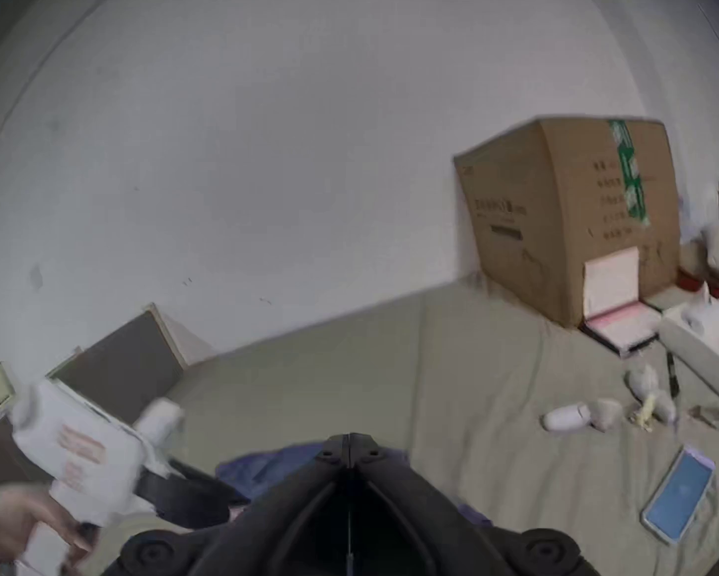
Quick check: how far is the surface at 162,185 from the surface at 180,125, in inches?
Around 11.2 in, point to point.

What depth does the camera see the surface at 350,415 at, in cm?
Somewhere near 54.6 cm.

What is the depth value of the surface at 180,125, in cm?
Roughly 97.2 cm from the viewpoint.

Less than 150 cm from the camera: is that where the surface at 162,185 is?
Yes.

